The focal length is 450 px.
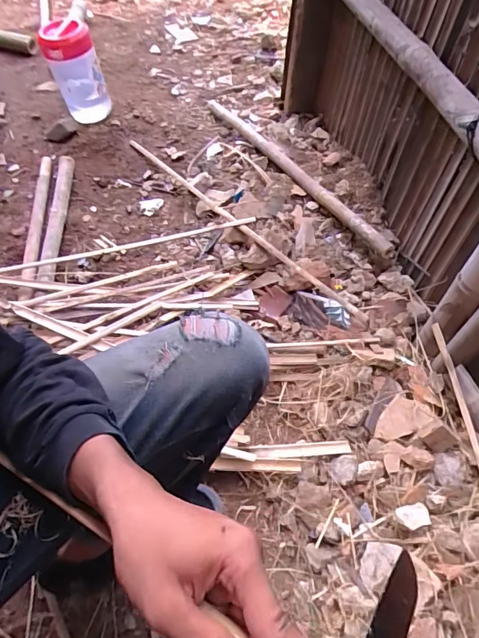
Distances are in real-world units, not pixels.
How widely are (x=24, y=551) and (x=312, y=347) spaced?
25.15 inches

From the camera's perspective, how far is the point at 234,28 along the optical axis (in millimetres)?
2029

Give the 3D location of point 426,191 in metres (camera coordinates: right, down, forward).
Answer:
(0.420, -0.286, 1.003)

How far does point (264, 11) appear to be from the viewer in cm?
215.6

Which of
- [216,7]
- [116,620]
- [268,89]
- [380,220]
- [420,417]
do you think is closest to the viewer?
[116,620]

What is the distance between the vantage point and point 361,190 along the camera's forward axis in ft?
3.869

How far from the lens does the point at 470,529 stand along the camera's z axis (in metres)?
0.708

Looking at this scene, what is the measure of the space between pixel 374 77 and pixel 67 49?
3.173 ft

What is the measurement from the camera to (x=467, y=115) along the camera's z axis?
0.766 metres

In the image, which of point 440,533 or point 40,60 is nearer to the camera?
point 440,533

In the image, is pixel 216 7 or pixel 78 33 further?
pixel 216 7

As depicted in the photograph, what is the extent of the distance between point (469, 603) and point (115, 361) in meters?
0.646

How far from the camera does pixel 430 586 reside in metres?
0.688

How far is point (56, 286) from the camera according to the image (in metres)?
1.051

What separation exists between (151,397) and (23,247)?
0.920 metres

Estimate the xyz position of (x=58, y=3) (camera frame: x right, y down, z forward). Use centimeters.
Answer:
(-91.3, -159.5, 225.7)

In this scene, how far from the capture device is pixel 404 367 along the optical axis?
90.4 centimetres

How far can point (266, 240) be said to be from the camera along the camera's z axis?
3.663 feet

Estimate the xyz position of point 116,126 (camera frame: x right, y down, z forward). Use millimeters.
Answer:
(-425, -666, 1542)

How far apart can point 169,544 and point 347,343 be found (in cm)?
73.1

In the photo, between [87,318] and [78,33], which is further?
[78,33]

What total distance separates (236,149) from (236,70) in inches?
25.15

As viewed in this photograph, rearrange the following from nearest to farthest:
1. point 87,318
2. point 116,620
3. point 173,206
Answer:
point 116,620, point 87,318, point 173,206
